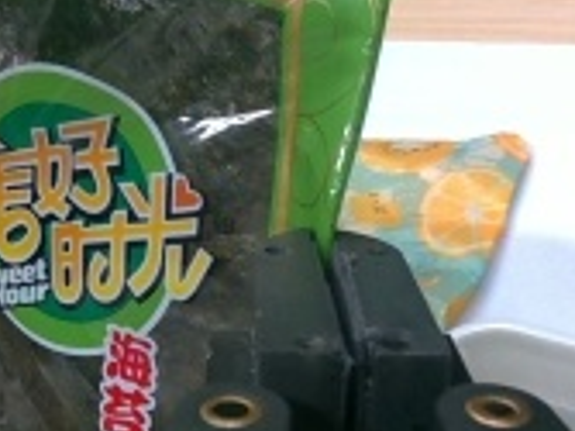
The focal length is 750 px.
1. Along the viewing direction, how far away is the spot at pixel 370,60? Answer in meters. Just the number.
0.108
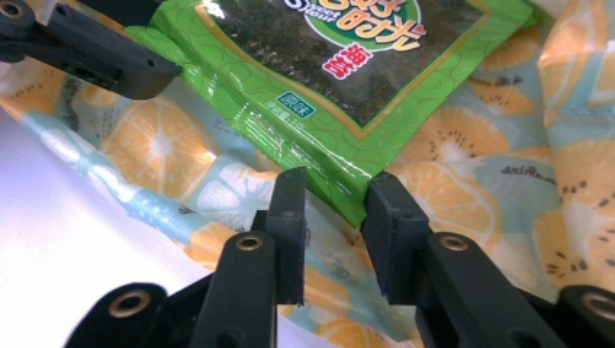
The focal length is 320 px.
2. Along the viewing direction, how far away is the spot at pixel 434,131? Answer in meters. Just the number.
0.141
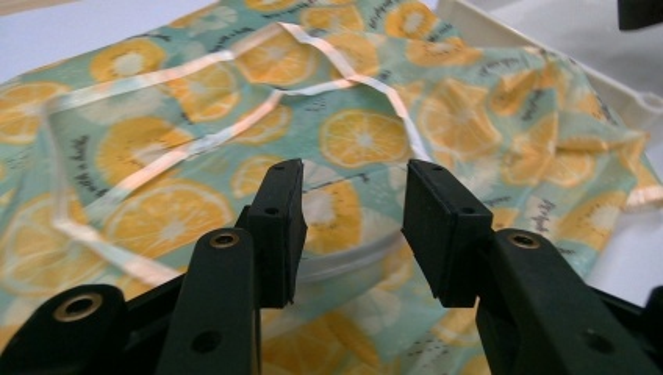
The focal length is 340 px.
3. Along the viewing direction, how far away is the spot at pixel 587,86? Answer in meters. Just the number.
0.199
